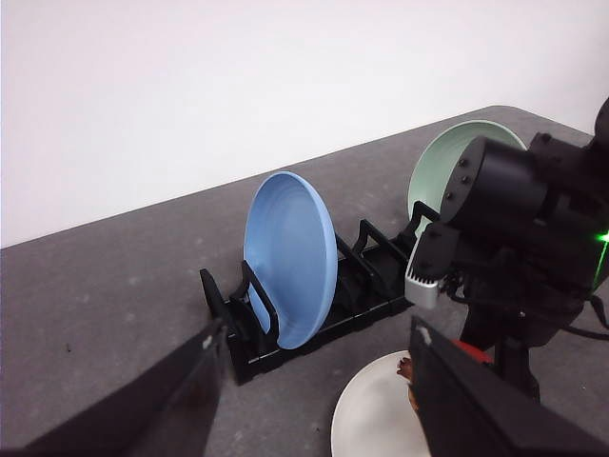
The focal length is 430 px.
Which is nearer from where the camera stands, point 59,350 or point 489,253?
point 489,253

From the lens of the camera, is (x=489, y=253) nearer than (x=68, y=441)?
No

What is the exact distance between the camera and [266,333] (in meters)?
0.51

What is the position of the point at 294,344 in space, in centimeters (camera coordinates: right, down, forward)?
(-2.4, 12.5, 46.5)

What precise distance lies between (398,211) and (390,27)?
37.1cm

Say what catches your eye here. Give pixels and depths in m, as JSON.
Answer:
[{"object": "table", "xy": [105, 313], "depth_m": 0.574}]

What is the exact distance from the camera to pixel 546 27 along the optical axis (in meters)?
1.03

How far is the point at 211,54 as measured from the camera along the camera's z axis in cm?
70.5

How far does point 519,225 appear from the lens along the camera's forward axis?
260 mm

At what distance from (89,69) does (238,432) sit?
543mm

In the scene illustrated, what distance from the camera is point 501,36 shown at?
3.210 ft

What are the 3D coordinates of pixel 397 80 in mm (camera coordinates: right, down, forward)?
(169, -310, 910)

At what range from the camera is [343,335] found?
524 millimetres

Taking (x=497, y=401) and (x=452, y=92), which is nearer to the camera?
(x=497, y=401)

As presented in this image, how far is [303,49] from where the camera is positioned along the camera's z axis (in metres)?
0.77

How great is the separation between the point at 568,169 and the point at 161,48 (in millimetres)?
614

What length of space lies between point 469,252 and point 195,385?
0.24 metres

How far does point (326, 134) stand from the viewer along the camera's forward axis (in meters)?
0.90
